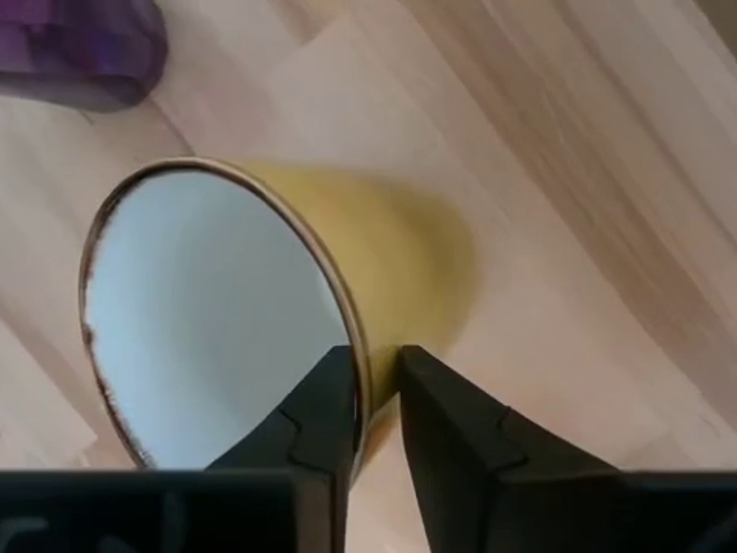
The real-world distance between the surface at (659,386) and the surface at (476,413) is approximately 204 millimeters.
The real-world distance between the surface at (687,271) and the surface at (631,62) is approximately 94 millimeters.
The real-world distance between the surface at (607,281) and the surface at (20,329) is approximately 297 millimeters.
